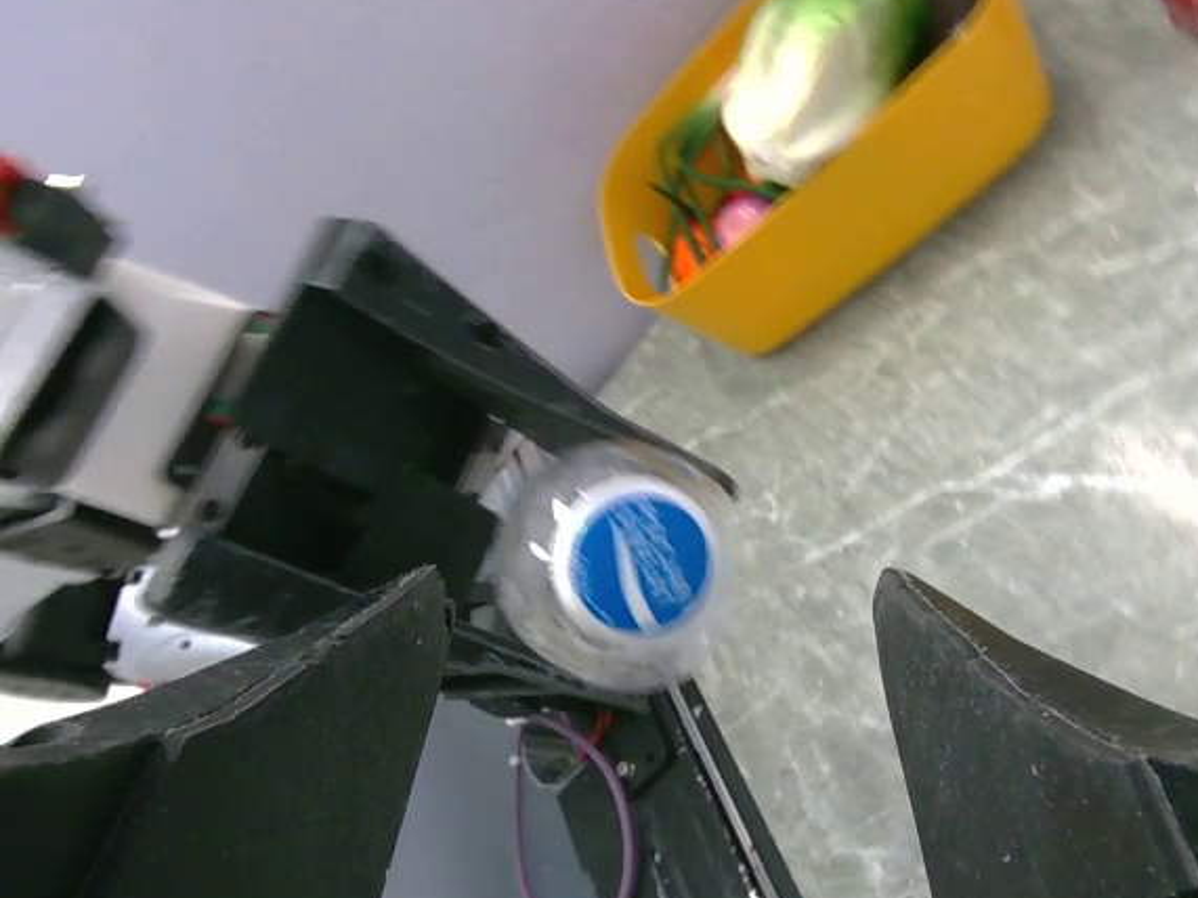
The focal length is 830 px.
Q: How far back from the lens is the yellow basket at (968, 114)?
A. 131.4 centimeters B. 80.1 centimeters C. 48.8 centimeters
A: C
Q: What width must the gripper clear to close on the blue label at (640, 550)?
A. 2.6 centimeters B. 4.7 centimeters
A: A
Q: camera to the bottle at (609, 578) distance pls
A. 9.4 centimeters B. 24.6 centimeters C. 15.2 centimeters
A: C
